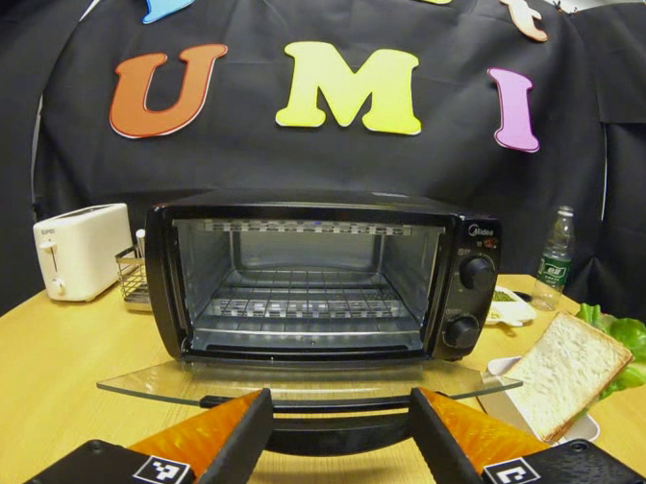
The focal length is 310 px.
Input: How far does the camera sit from point 458,301? A rough figure will do.
Output: 26 cm.
Input: camera to the black countertop electric oven at 321,276 distance pls
A rough figure will do.
Output: 49 cm.
Input: How far from the camera would you say point 522,178 is? A rough figure will do.
Output: 70 cm.
